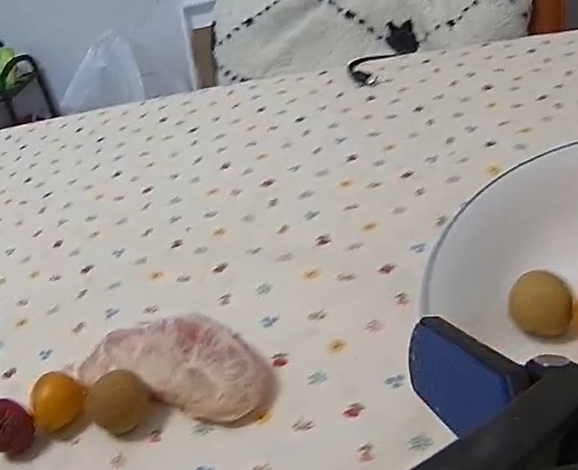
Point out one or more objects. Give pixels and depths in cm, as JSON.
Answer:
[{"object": "red date", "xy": [7, 427], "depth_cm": 26.4}, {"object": "peeled pomelo segment", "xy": [183, 369], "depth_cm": 28.3}, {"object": "white plate", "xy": [473, 236], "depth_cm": 28.1}, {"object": "green-brown fruit", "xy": [117, 401], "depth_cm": 26.5}, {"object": "small orange fruit", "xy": [59, 398], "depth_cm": 27.9}]

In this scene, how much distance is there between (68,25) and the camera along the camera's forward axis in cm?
187.4

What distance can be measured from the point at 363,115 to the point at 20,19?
69.14 inches

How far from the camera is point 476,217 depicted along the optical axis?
28.7 cm

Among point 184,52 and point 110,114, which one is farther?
point 184,52

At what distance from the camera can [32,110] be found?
1.964 metres

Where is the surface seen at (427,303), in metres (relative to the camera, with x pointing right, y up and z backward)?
(0.053, -0.026, -0.247)

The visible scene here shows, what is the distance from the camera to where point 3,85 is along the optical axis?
1790mm

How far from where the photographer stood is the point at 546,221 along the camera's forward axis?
29.5cm

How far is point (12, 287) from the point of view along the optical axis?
39.1cm

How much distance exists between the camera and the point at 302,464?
0.807 ft

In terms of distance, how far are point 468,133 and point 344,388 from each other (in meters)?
0.218

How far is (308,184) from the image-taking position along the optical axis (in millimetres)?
416

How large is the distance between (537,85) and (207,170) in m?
0.247

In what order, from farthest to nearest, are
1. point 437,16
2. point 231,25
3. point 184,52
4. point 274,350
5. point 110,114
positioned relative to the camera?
1. point 184,52
2. point 231,25
3. point 437,16
4. point 110,114
5. point 274,350

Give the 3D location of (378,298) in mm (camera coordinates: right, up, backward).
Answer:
(43, -31, -315)

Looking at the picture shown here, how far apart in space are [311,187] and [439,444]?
0.210m

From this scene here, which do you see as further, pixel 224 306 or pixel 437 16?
pixel 437 16
